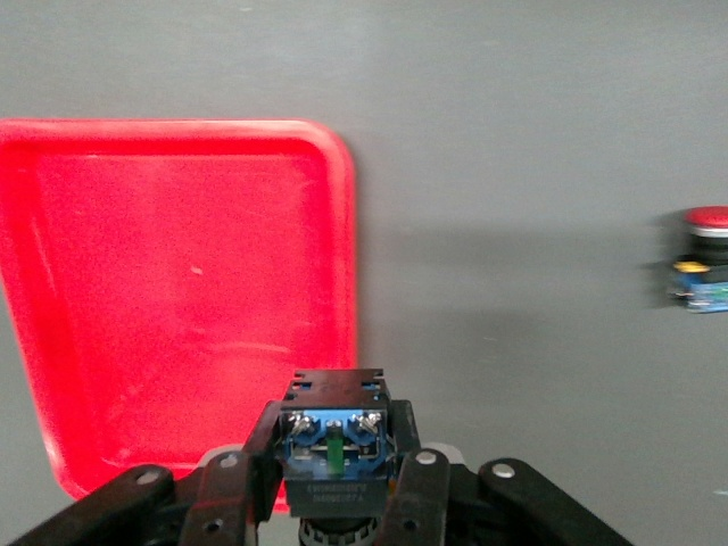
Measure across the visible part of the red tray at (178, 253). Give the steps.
Physical span: about 26.7 cm
Opposite edges: (10, 308), (353, 303)
Apparent span = sqrt((353 - 10)^2 + (308 - 303)^2) = 343 px
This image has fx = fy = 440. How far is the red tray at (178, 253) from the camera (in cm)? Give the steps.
Depth = focal length * physical span / apparent span = 440 * 26.7 / 343 = 34.3 cm
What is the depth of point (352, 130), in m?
0.32
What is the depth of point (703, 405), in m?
0.39
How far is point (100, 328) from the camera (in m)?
0.37
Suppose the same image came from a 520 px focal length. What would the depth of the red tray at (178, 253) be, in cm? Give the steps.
Depth = focal length * physical span / apparent span = 520 * 26.7 / 343 = 40.5 cm
